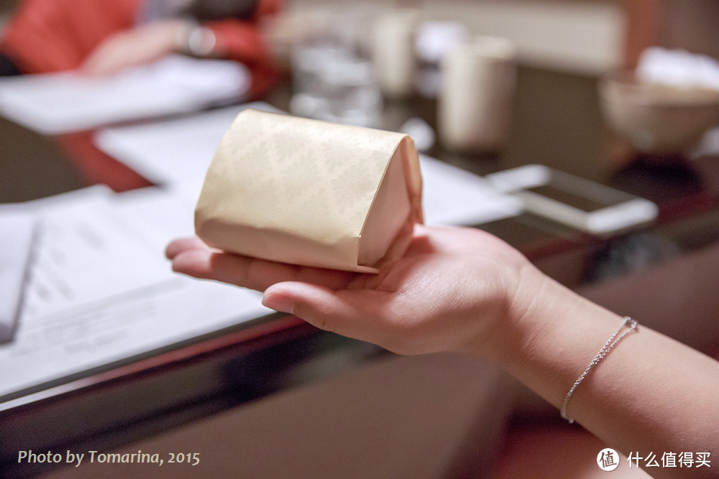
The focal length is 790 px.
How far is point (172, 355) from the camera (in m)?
0.355
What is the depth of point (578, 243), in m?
0.447
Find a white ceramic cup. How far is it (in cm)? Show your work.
Location: (477, 94)
Endpoints: (466, 150), (489, 36)
Apparent span = sqrt((489 - 466)^2 + (150 - 36)^2) = 116 px
Physical span ≈ 8.4 cm
Distance = focal length * physical span / apparent span = 790 * 8.4 / 116 = 57.2 cm
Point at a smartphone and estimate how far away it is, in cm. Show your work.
Location: (574, 199)
Endpoints: (487, 176), (652, 220)
Apparent span = sqrt((652 - 487)^2 + (220 - 176)^2) = 171 px
Physical span ≈ 10.7 cm
Distance = focal length * physical span / apparent span = 790 * 10.7 / 171 = 49.4 cm
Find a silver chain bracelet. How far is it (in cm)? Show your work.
Location: (597, 360)
Endpoints: (559, 412), (630, 317)
Apparent span = sqrt((630 - 559)^2 + (412 - 317)^2) = 119 px
Physical span ≈ 5.5 cm
Distance = focal length * physical span / apparent span = 790 * 5.5 / 119 = 36.5 cm
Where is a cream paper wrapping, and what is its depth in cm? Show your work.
Location: (311, 193)
Endpoints: (203, 184), (419, 200)
Apparent span = sqrt((419 - 203)^2 + (200 - 184)^2) = 217 px
Physical span ≈ 9.4 cm
Distance = focal length * physical span / apparent span = 790 * 9.4 / 217 = 34.2 cm
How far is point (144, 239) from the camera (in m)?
0.452
